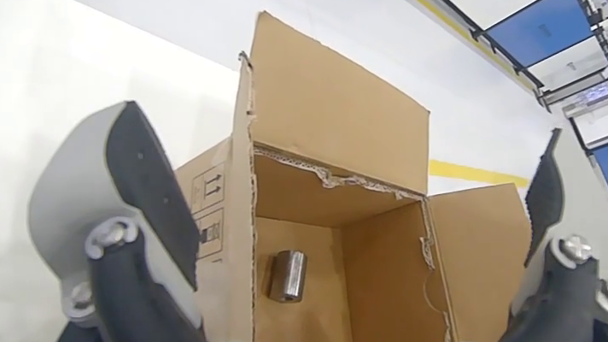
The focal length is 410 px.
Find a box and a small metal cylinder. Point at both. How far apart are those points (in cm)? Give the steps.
Box: pixel (319, 167), depth ≈ 41.6 cm
Small metal cylinder: pixel (289, 263), depth ≈ 48.7 cm
Difference in the image plane ≈ 13.3 cm
Depth difference = 48.7 - 41.6 = 7.1 cm
Straight-line distance = √(difference in the image plane² + depth difference²) = √(13.3² + 7.1²) = 15.1 cm
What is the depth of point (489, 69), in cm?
425.3
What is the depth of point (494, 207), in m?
0.507
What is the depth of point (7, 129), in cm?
34.8
